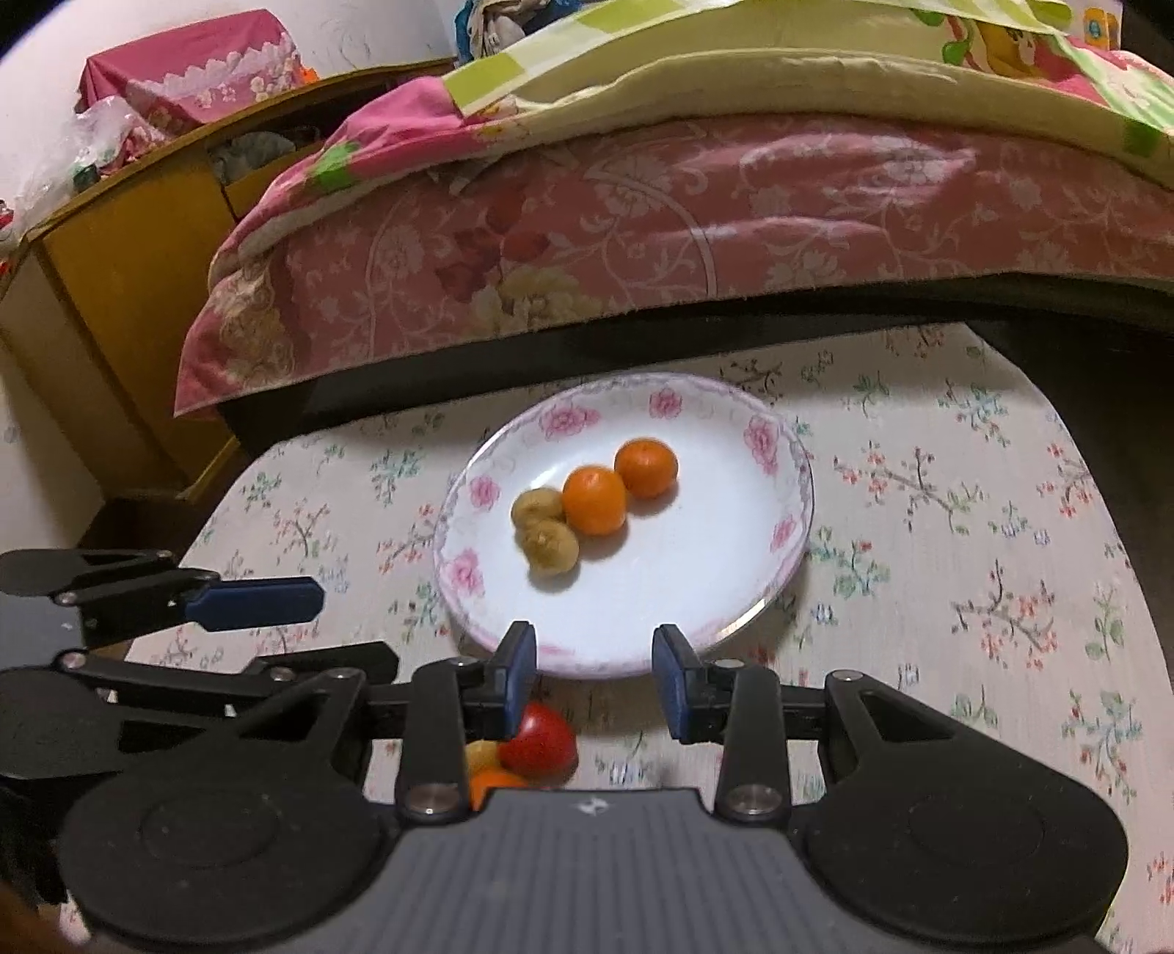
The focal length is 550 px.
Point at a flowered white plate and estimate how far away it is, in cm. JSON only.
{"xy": [698, 558], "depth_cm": 25.0}
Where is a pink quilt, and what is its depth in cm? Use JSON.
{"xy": [727, 207], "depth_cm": 26.6}
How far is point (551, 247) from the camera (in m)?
0.303
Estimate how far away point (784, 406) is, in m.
0.310
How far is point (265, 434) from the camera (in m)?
0.449
